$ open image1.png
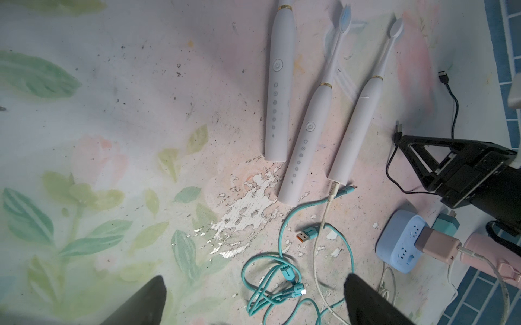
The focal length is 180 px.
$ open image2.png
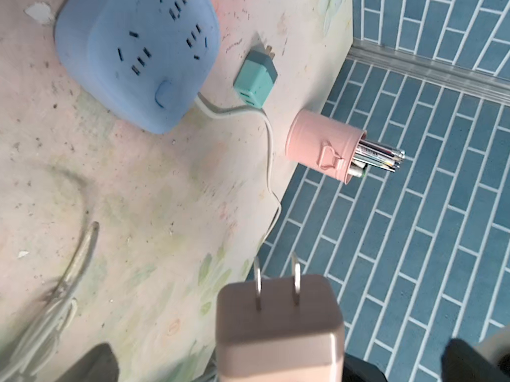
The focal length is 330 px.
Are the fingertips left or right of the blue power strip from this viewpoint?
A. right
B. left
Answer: A. right
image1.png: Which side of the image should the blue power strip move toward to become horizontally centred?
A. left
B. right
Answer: A. left
